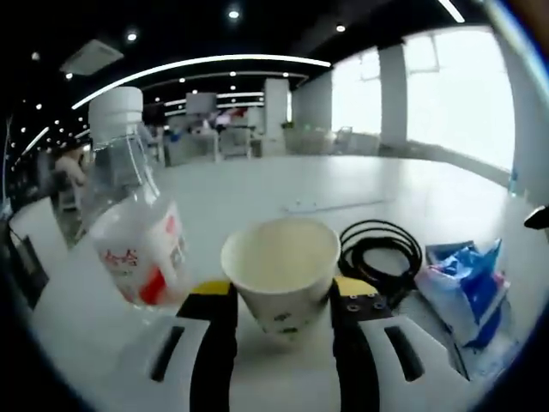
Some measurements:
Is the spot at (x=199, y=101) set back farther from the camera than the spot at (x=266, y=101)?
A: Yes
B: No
B: No

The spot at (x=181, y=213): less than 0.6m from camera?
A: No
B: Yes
B: Yes

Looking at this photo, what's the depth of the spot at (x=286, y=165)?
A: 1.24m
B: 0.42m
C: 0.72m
C: 0.72m

